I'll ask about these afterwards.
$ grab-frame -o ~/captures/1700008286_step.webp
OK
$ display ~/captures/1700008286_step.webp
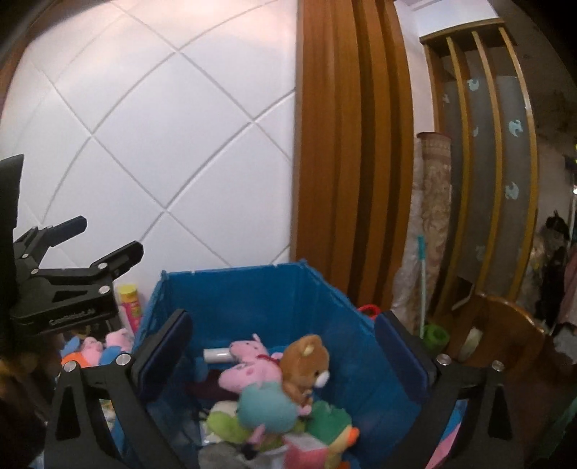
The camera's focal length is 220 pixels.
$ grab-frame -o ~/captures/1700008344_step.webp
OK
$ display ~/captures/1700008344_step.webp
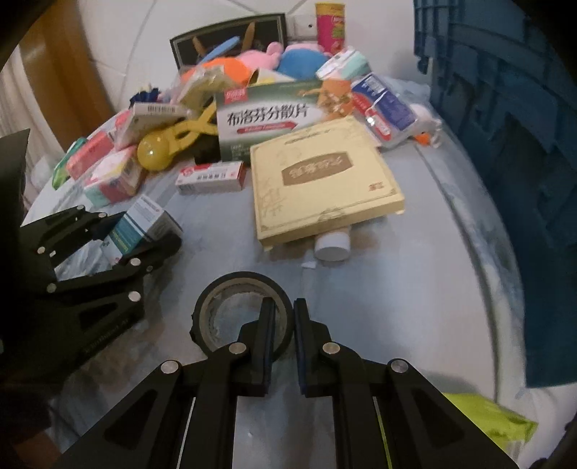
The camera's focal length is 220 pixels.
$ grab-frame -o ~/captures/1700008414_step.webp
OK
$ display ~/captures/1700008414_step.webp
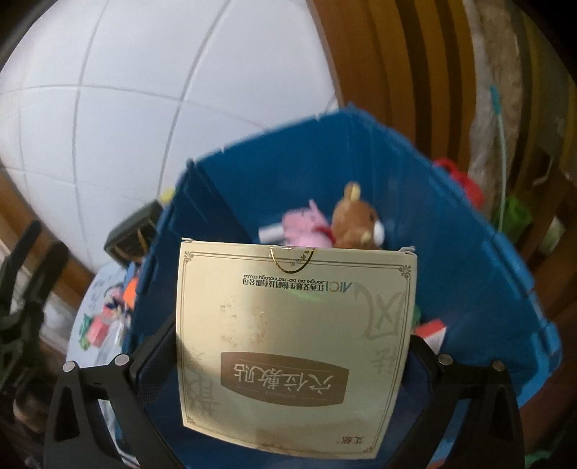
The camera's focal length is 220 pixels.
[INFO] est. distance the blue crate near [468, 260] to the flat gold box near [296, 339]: 211 millimetres.
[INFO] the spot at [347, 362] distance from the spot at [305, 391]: 21 millimetres.
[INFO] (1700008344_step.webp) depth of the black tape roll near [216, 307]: 122 millimetres.
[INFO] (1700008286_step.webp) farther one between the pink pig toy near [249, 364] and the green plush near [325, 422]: The pink pig toy.
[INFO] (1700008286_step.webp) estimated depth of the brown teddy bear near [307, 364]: 363 millimetres.
